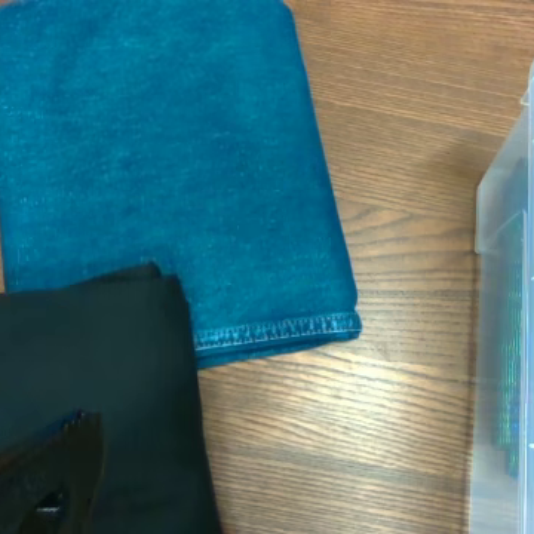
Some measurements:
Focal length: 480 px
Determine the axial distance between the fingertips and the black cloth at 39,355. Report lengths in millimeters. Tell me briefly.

The black cloth at 39,355: 141mm.

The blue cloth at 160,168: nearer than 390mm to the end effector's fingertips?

Yes

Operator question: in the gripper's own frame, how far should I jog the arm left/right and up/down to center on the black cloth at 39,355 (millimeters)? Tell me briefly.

Shift 158mm left and 84mm down.

